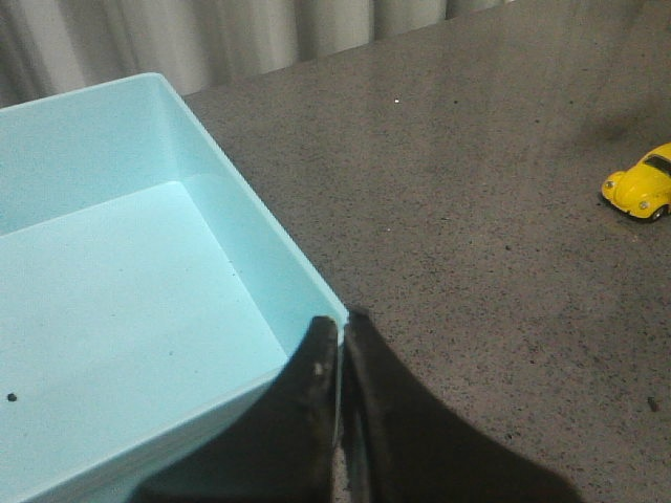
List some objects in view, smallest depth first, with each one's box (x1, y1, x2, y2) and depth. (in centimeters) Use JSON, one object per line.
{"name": "light blue box", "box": [0, 74, 346, 503], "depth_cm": 35.9}
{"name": "yellow toy car", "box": [601, 143, 671, 221], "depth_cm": 40.7}

